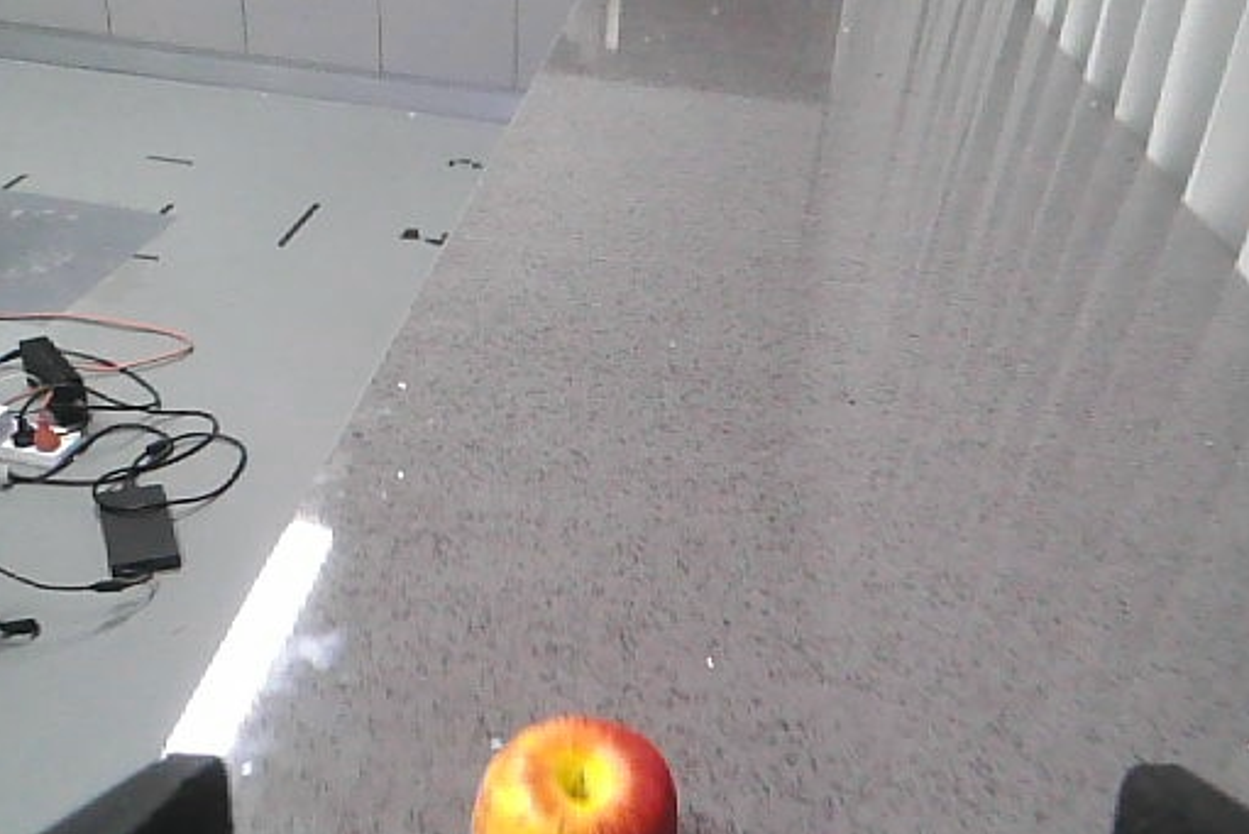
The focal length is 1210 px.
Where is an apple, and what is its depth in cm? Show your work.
Pixel: (578, 803)
Opposite edges: (472, 829), (675, 829)
Apparent size = 675 - 472 = 203 px
True size ≈ 6.9 cm
Distance from the camera = focal length · true size / apparent size = 1210 · 6.9 / 203 = 41.1 cm
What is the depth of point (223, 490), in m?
2.066
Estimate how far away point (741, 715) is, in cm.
53.7
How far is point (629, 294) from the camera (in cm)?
88.4
